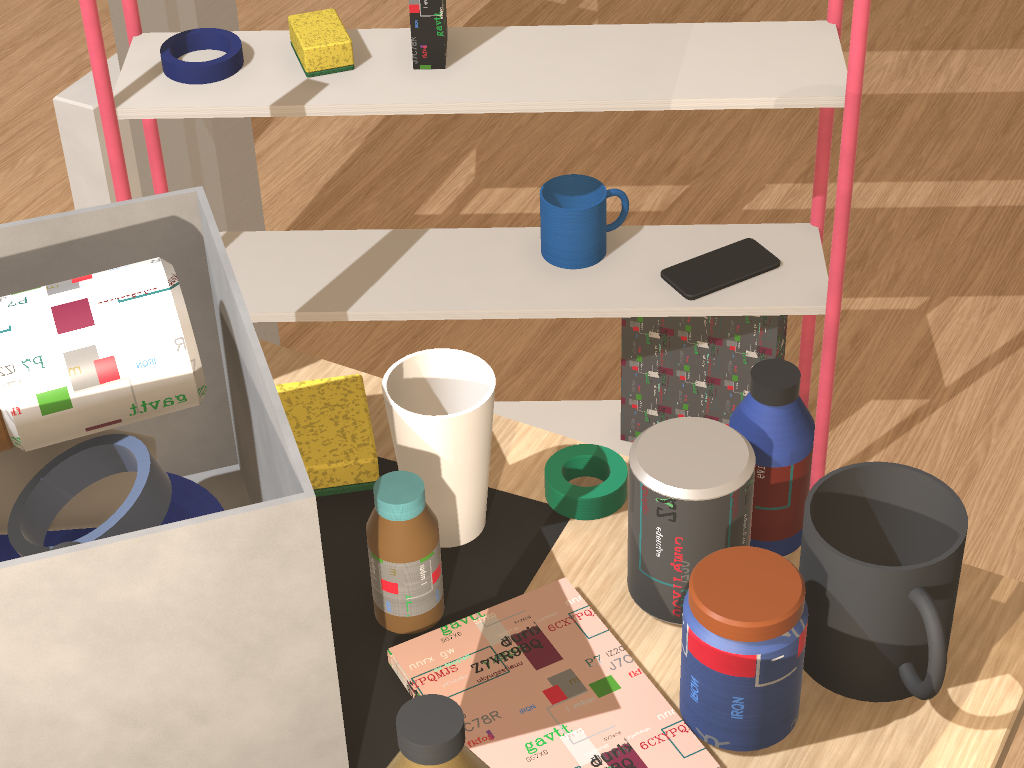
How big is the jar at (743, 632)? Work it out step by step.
Actual size ≈ 11.6 cm
Opposite edges: (739, 750), (747, 546)
Size in pixels = √((747 − 739)² + (750 − 546)²) = 204 px
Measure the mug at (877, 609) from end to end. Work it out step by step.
Actual size ≈ 13.8 cm
Opposite edges: (869, 701), (891, 463)
Size in pixels = √((891 − 869)² + (701 − 463)²) = 239 px
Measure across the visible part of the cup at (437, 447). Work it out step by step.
Actual size ≈ 6.0 cm
Opposite edges: (393, 444), (490, 451)
Size in pixels = √((490 − 393)² + (451 − 444)²) = 97 px
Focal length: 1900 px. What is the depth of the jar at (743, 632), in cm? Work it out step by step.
Depth = focal length × actual size ÷ size in pixels = 1900 × 11.6 ÷ 204 = 108.0 cm
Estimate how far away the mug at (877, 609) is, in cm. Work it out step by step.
Depth = focal length × actual size ÷ size in pixels = 1900 × 13.8 ÷ 239 = 109.7 cm
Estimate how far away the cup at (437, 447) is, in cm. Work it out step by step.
Depth = focal length × actual size ÷ size in pixels = 1900 × 6.0 ÷ 97 = 117.5 cm
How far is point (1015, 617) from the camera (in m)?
1.15
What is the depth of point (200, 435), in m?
1.25
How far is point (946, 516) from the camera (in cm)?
109.3
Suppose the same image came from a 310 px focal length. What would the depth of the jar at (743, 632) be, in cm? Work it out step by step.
Depth = focal length × actual size ÷ size in pixels = 310 × 11.6 ÷ 204 = 17.6 cm
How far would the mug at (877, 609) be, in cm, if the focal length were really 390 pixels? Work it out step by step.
Depth = focal length × actual size ÷ size in pixels = 390 × 13.8 ÷ 239 = 22.5 cm
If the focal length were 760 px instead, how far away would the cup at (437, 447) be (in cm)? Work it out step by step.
Depth = focal length × actual size ÷ size in pixels = 760 × 6.0 ÷ 97 = 47.0 cm
